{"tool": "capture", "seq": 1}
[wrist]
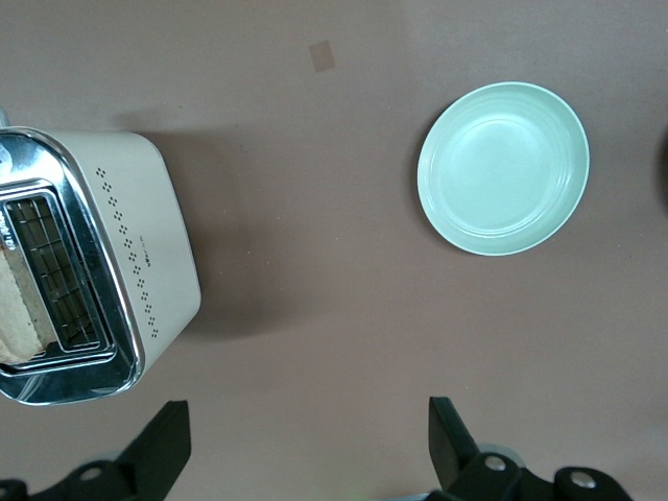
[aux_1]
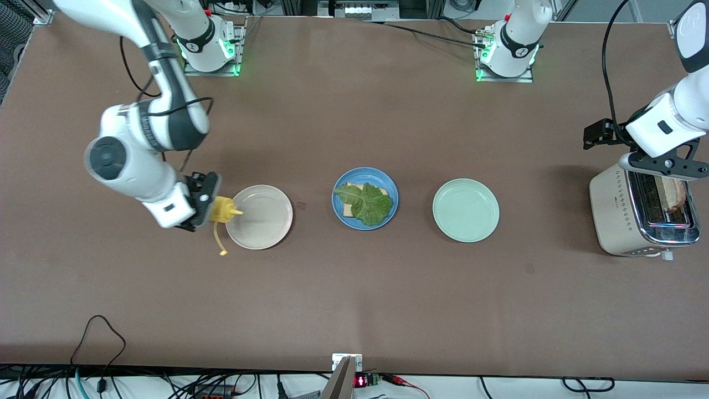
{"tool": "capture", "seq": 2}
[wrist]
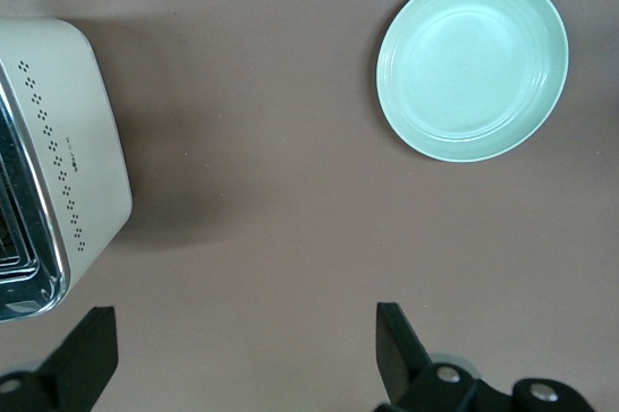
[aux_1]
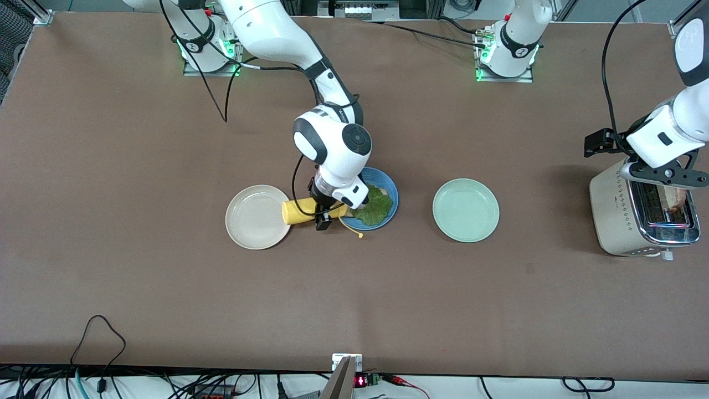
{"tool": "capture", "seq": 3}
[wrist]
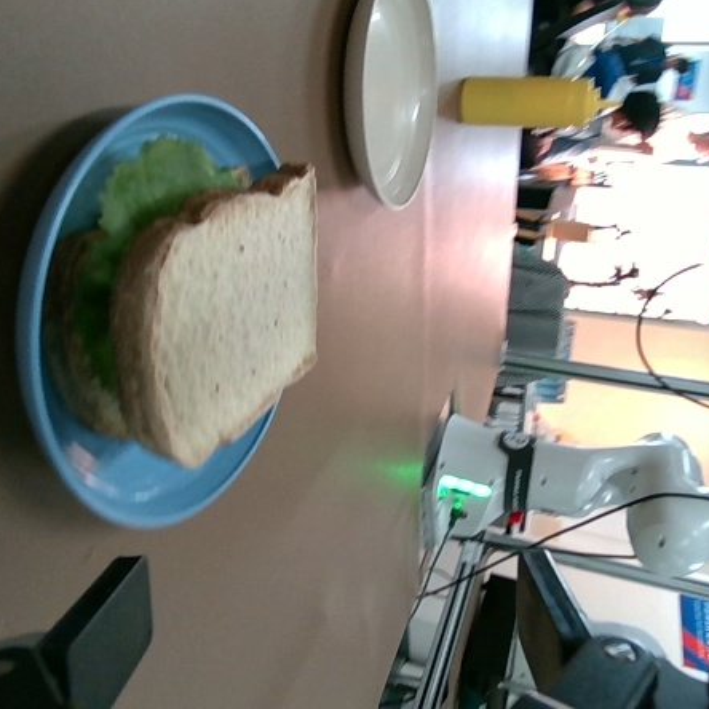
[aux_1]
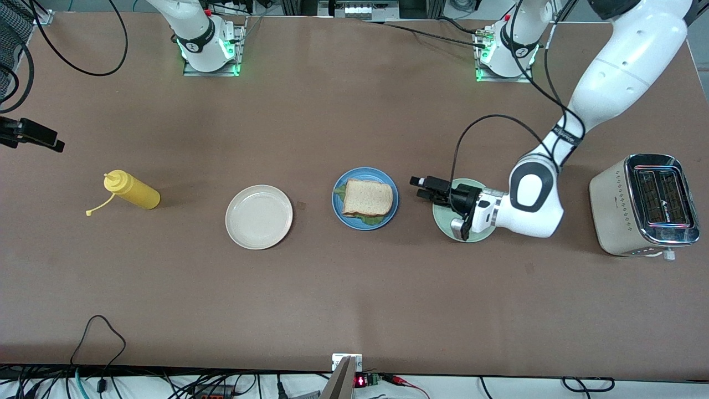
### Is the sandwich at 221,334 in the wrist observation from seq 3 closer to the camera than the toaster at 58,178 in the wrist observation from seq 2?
yes

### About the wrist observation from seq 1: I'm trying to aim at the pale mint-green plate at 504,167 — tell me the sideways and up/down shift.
right by 0.211 m, up by 0.139 m

